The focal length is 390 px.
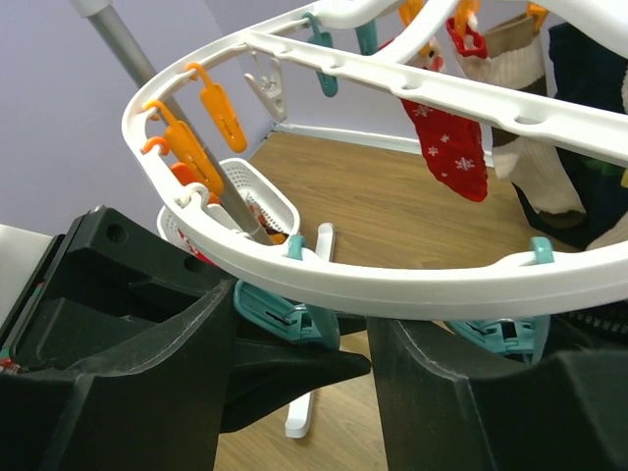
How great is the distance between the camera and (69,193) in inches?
28.97

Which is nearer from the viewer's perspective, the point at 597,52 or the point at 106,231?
the point at 106,231

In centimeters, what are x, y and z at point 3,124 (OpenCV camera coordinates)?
(-51.7, -18.7, 62.8)

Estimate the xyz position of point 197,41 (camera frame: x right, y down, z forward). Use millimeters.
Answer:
(-268, -441, 861)

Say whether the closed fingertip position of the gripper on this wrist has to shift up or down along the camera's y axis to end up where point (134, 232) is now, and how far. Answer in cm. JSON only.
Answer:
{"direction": "up", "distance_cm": 2.2}

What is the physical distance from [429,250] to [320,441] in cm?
34.2

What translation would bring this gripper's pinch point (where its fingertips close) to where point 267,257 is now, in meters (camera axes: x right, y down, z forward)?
(-0.008, -0.014, -0.036)

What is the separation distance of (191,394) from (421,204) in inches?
26.49

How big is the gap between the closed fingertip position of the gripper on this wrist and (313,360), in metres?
0.029

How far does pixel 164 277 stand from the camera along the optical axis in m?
0.149

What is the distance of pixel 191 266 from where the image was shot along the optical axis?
162mm

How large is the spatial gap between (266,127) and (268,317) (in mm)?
1012

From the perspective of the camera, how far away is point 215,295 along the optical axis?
127 millimetres

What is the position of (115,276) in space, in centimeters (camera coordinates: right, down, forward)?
(-7.6, 1.5, 14.5)

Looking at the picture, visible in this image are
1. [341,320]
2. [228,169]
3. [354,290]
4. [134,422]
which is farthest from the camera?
[228,169]

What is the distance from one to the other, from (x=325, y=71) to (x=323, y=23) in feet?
0.439

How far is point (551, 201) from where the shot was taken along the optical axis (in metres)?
0.516

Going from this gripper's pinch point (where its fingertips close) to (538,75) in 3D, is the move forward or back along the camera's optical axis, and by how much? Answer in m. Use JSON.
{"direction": "forward", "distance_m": 0.263}

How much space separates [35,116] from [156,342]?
0.766 metres

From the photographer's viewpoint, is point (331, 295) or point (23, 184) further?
point (23, 184)

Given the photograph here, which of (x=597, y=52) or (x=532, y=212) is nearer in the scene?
(x=597, y=52)

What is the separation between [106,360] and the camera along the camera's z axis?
0.075 meters

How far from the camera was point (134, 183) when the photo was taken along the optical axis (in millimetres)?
833

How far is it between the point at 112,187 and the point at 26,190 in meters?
0.151

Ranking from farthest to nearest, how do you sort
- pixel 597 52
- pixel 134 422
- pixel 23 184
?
pixel 23 184
pixel 597 52
pixel 134 422

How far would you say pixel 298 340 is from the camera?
150 millimetres

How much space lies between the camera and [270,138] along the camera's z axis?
40.78 inches
